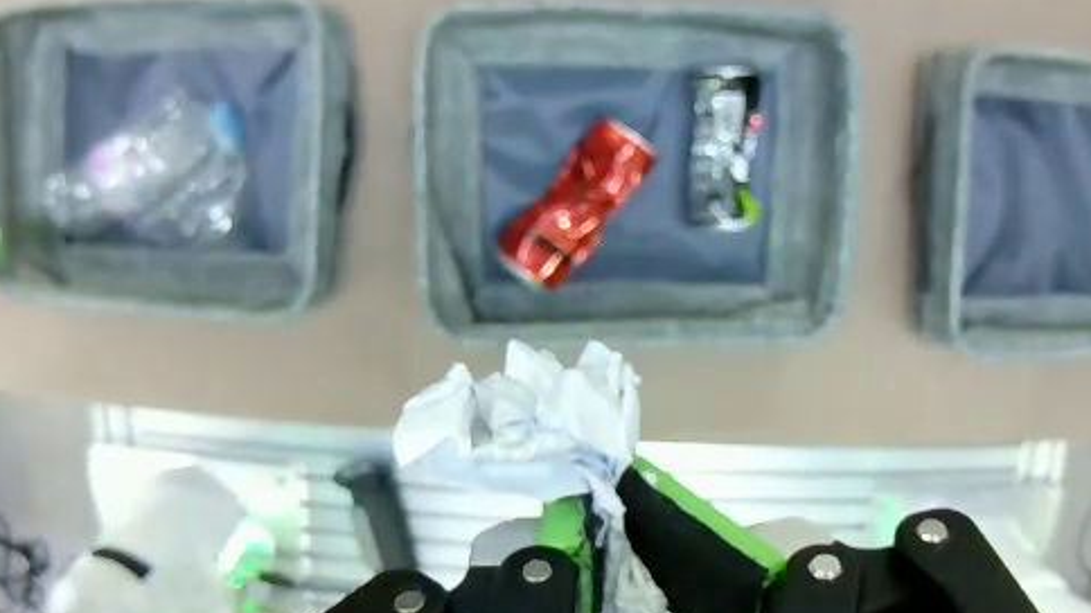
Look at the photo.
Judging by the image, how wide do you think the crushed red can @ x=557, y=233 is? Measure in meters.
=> Somewhere near 0.045 m.
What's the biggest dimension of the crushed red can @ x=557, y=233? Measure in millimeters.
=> Maybe 124 mm.
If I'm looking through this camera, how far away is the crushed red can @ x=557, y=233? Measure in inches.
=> 22.1 in from the camera.
